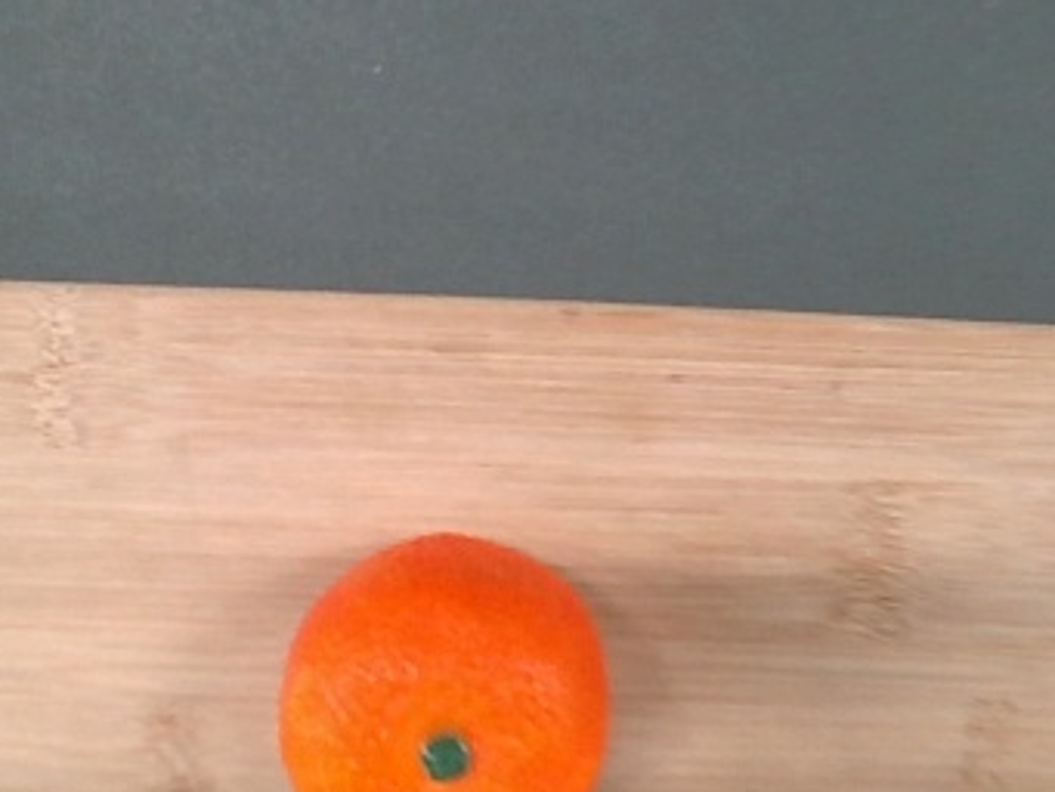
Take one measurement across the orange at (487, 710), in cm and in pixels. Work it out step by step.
True span ≈ 6.2 cm
Endpoints: (279, 710), (607, 710)
Span in the image = 607 - 279 = 328 px
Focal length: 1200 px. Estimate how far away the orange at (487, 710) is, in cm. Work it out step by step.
Depth = focal length · true span / span in the image = 1200 · 6.2 / 328 = 22.7 cm
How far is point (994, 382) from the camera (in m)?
0.266
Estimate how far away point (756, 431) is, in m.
0.268
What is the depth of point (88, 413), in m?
0.266
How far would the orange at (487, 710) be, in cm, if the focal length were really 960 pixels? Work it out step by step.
Depth = focal length · true span / span in the image = 960 · 6.2 / 328 = 18.1 cm
